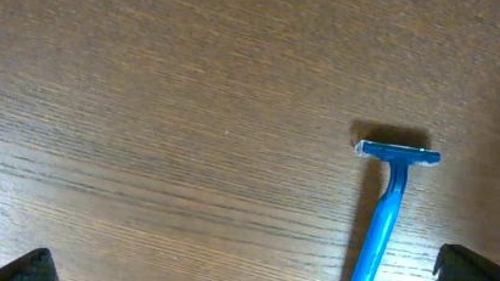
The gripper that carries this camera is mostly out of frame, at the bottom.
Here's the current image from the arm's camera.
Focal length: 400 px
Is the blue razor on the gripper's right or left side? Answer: Right
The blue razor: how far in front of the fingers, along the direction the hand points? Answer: 107 millimeters
